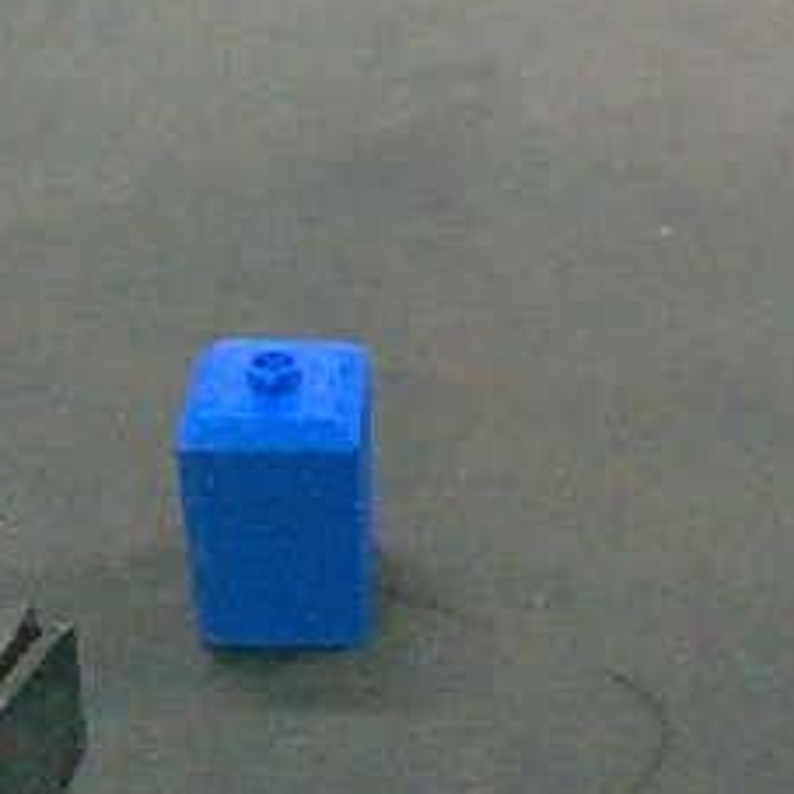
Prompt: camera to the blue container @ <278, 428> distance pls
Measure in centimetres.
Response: approx. 35.2 cm

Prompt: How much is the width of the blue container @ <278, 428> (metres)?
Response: approx. 0.047 m

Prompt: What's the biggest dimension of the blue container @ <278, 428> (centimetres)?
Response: approx. 8.4 cm

